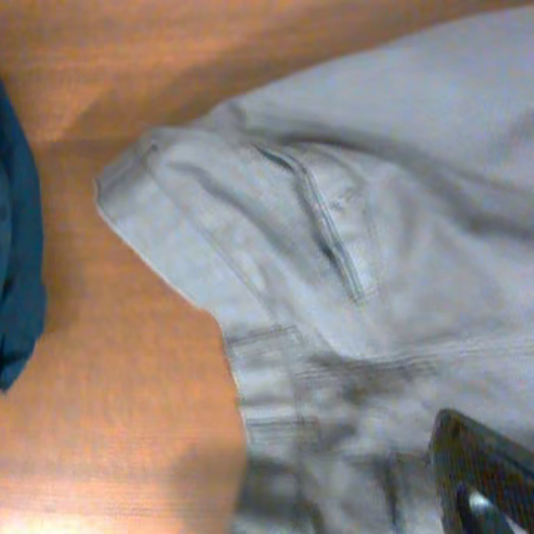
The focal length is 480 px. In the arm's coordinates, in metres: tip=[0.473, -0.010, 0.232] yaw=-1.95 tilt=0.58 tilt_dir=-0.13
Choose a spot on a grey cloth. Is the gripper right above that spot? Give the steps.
Grey cloth: at (404, 212)
Where the gripper would land: (253, 354)
Error right in the picture ≈ 0.086 m
Error up in the picture ≈ 0.083 m
Picture right, in the arm's axes = (cos(yaw), sin(yaw)) = (cos(-1.95), sin(-1.95)) = (-0.370, -0.929)
Picture up, in the arm's axes = (-sin(yaw), cos(yaw)) = (0.929, -0.370)
Move = error right × picture right + error up × picture up = 0.086 × (-0.370, -0.929) + 0.083 × (0.929, -0.370) = (0.045, -0.111) m
Target = tip + move = (0.473, -0.010) + (0.045, -0.111) = (0.518, -0.121) m
Length of the move = √(0.045² + (-0.111)²) = 0.120 m
Lined up (within 0.02 m)? 0.120 ≥ 0.02, so no
